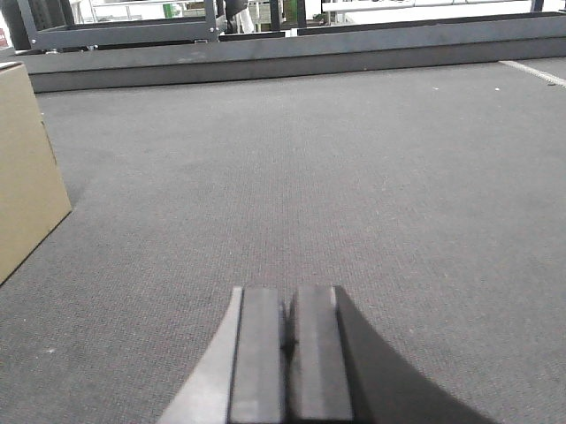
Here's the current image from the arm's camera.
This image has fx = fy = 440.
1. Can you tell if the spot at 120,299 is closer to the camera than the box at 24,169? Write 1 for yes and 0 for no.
1
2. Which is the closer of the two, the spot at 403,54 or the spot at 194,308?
the spot at 194,308
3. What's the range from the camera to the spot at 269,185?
47.9 centimeters
